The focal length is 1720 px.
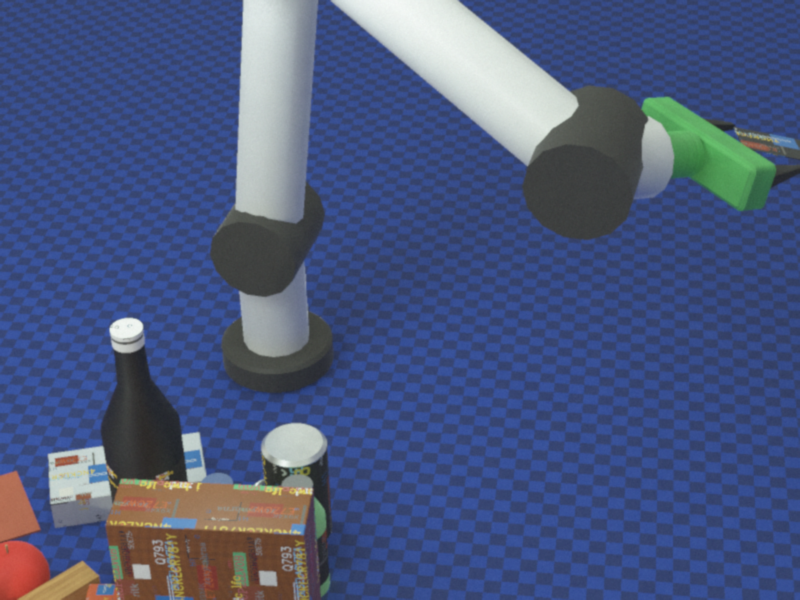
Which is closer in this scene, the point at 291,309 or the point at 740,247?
the point at 291,309

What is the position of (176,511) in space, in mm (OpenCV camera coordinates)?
(-192, 182, 1480)

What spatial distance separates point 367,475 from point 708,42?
1.11 m

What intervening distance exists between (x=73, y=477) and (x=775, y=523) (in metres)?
0.74

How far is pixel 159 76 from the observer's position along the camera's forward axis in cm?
259.8

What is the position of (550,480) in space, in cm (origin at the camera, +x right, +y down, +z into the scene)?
(16.1, 19.4, 184.6)

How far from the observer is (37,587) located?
5.510ft

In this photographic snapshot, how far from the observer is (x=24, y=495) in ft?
6.04

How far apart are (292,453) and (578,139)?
445mm

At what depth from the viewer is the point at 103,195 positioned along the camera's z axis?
232.9cm

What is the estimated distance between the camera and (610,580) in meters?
1.72

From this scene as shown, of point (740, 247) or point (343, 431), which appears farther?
point (740, 247)

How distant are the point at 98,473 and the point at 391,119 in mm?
852

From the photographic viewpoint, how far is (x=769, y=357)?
2.01 meters

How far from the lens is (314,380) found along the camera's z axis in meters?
1.98

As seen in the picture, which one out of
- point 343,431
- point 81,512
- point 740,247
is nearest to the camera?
point 81,512

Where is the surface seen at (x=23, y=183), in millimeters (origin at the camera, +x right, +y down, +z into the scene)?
(-516, -160, 2359)

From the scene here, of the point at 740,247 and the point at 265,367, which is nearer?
the point at 265,367

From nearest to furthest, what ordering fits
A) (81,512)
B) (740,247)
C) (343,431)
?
(81,512)
(343,431)
(740,247)

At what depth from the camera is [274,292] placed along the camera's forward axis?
1.90 metres

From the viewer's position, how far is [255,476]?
1862 mm

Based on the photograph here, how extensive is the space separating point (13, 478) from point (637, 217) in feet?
2.89

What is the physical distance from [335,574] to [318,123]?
908mm
